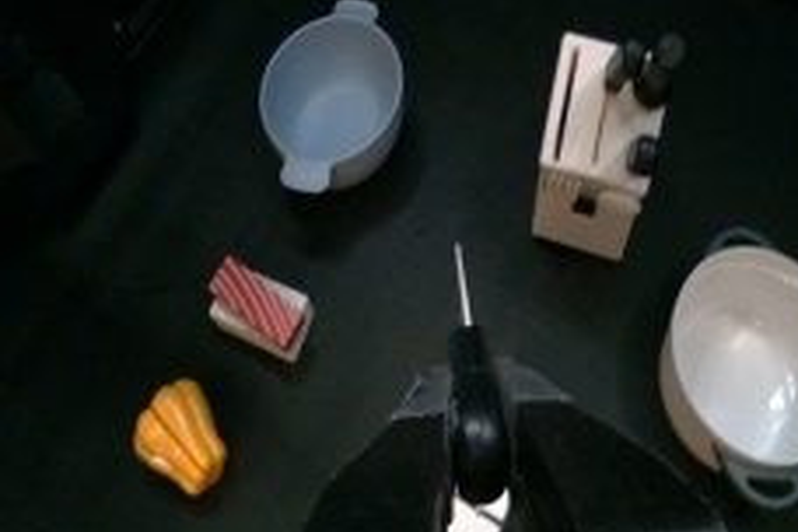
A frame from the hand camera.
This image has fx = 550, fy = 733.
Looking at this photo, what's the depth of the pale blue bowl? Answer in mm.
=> 516 mm
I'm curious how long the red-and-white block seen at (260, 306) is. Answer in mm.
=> 86 mm
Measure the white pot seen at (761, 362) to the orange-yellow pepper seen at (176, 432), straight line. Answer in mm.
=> 443 mm
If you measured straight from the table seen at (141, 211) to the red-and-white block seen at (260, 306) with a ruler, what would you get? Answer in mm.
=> 181 mm
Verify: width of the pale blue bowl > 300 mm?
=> no
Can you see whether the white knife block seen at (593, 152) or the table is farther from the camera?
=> the table
